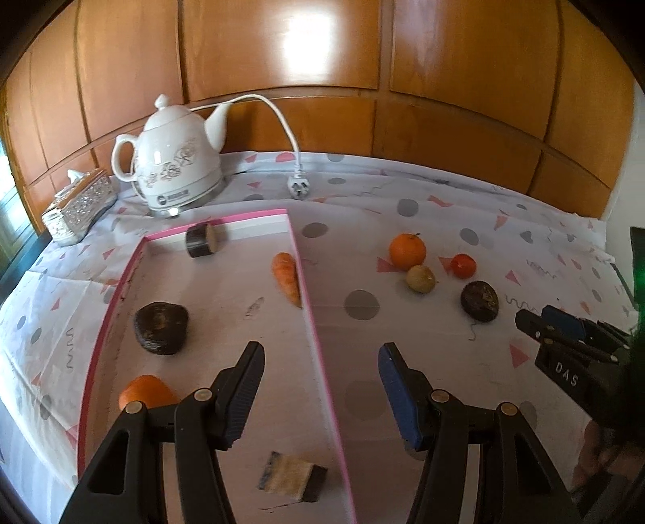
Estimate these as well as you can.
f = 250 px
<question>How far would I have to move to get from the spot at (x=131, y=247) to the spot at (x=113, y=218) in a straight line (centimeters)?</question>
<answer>15.4</answer>
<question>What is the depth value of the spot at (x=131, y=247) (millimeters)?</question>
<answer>273</answer>
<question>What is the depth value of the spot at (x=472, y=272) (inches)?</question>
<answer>9.1</answer>
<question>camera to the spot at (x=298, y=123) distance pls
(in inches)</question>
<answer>15.1</answer>
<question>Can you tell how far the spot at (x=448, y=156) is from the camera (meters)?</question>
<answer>0.387</answer>
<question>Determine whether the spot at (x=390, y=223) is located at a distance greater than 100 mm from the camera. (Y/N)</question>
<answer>Y</answer>
